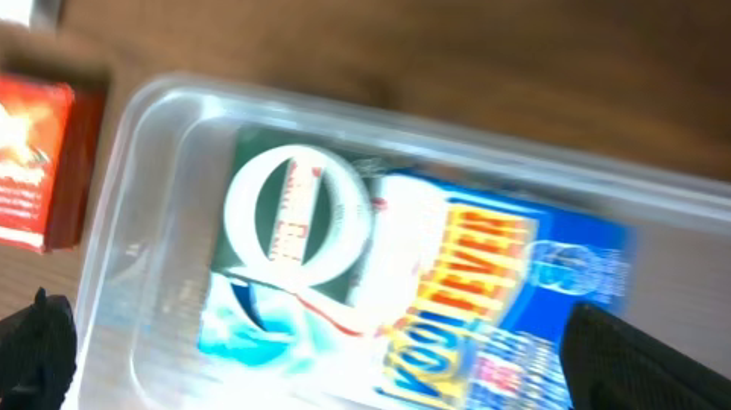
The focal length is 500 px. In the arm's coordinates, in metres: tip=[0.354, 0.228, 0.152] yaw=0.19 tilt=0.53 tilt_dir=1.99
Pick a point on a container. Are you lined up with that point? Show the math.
Container: pixel (718, 296)
Where the gripper would land: (352, 266)
Gap right in the picture ≈ 0.169 m
Gap up in the picture ≈ -0.018 m
Picture right, in the arm's axes = (cos(yaw), sin(yaw)) = (cos(0.19), sin(0.19)) = (0.982, 0.189)
Picture up, in the arm's axes = (-sin(yaw), cos(yaw)) = (-0.189, 0.982)
Move = gap right · picture right + gap up · picture up = 0.169 · (0.982, 0.189) + (-0.018) · (-0.189, 0.982) = (0.169, 0.014) m
Target = tip + move = (0.354, 0.228) + (0.169, 0.014) = (0.523, 0.242) m
Length of the move = √(0.169² + 0.014²) = 0.170 m
Lined up (within 0.02 m)? 0.170 ≥ 0.02, so no
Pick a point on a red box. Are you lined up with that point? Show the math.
Red box: pixel (18, 123)
Where the gripper would land: (352, 266)
Gap right in the picture ≈ -0.169 m
Gap up in the picture ≈ 0.064 m
Picture right, in the arm's axes = (cos(yaw), sin(yaw)) = (cos(0.19), sin(0.19)) = (0.982, 0.189)
Picture up, in the arm's axes = (-sin(yaw), cos(yaw)) = (-0.189, 0.982)
Move = gap right · picture right + gap up · picture up = -0.169 · (0.982, 0.189) + 0.064 · (-0.189, 0.982) = (-0.178, 0.031) m
Target = tip + move = (0.354, 0.228) + (-0.178, 0.031) = (0.176, 0.259) m
Length of the move = √((-0.178)² + 0.031²) = 0.181 m
Lined up (within 0.02 m)? 0.181 ≥ 0.02, so no
